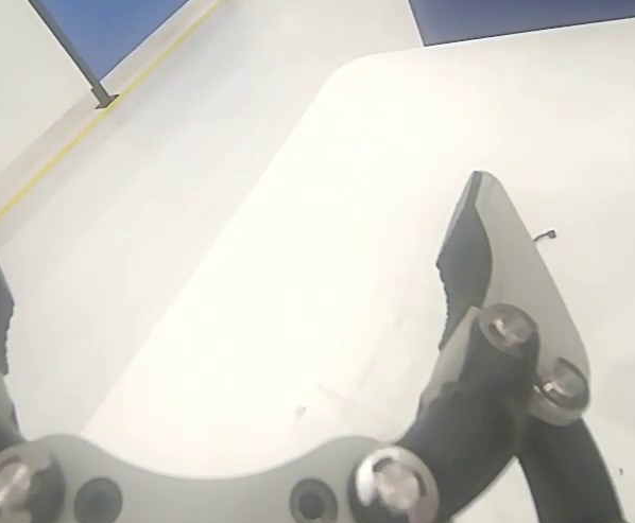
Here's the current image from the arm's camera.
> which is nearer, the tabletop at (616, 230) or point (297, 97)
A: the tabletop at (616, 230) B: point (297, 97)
A: the tabletop at (616, 230)
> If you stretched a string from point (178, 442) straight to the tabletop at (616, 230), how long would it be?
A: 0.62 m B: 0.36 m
B: 0.36 m
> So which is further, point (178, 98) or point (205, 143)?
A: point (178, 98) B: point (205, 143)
A: point (178, 98)
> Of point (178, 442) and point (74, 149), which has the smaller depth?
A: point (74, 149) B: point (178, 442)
B: point (178, 442)
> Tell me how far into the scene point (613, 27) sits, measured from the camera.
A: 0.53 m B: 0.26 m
A: 0.53 m
